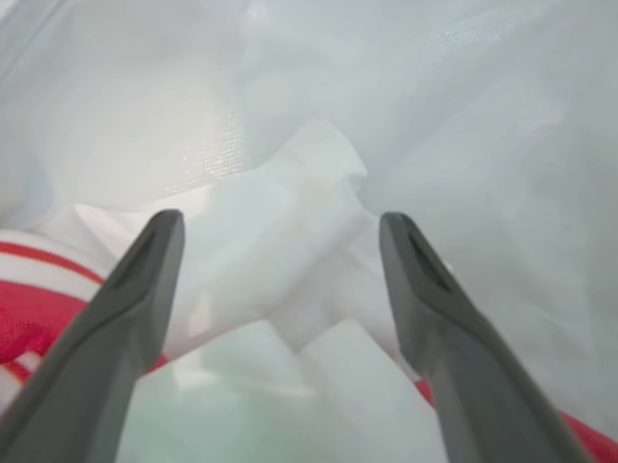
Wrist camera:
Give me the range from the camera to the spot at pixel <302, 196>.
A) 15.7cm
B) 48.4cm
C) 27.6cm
A
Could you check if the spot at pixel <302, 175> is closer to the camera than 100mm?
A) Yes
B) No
B
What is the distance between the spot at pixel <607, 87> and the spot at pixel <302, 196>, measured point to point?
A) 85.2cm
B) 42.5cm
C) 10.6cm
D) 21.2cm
C
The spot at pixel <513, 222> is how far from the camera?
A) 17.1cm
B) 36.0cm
A
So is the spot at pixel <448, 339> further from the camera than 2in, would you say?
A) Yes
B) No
A
